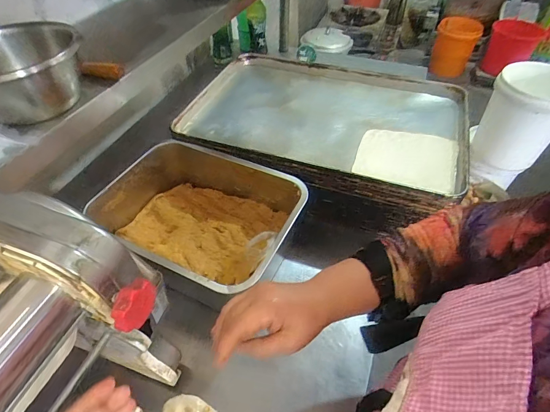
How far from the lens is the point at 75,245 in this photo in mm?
291

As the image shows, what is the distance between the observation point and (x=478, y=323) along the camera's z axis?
0.266 meters

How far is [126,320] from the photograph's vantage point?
291 mm

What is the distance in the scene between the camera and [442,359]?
272mm

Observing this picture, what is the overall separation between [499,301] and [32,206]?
40.7 centimetres

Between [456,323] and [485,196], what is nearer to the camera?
[456,323]

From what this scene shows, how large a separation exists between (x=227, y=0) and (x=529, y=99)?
125.3cm

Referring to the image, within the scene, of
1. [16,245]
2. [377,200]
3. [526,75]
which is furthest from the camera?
[526,75]

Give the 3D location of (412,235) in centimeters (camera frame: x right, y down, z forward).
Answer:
(15.9, 3.4, 39.8)

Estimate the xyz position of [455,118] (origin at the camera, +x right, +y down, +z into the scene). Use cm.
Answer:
(40.2, -19.7, 77.1)

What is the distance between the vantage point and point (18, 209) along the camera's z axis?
1.040 ft

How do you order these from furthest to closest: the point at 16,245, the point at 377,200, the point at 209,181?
1. the point at 209,181
2. the point at 377,200
3. the point at 16,245

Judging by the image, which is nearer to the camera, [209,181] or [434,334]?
[434,334]

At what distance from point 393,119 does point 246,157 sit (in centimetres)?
37.6

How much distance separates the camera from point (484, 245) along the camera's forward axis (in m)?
0.337

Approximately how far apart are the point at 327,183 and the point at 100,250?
18.06 inches

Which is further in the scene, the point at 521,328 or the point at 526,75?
the point at 526,75

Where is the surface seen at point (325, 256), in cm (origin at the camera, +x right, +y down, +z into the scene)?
(11.5, 11.5, 78.4)

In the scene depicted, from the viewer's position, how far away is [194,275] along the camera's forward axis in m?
0.506

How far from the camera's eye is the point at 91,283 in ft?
0.953

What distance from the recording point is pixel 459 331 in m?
0.278

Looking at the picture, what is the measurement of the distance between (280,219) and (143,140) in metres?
0.576

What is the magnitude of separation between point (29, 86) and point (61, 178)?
18.56 inches
